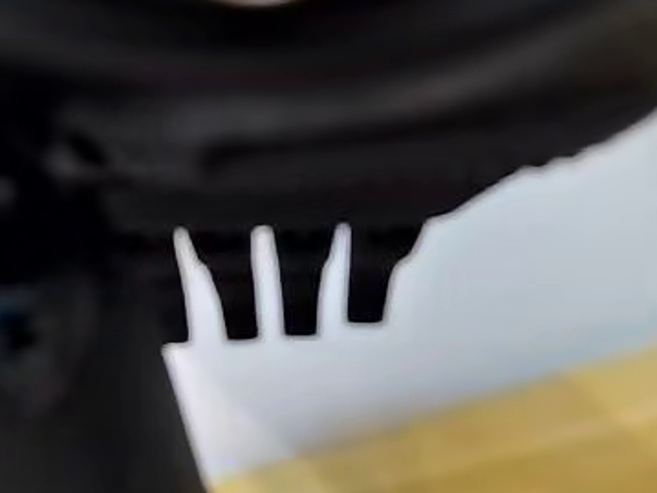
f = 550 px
(1) Quick one: depth of pixel <46, 382>?
Solution: 6.1 centimeters
(2) Find the real distance, not the image one, between pixel <68, 438> and pixel <238, 222>.
Solution: 3.5 centimeters
(3) Depth reading at pixel <149, 486>?
Solution: 7.4 centimeters
(4) What's the depth to pixel <140, 193>?
Solution: 6.3 centimeters
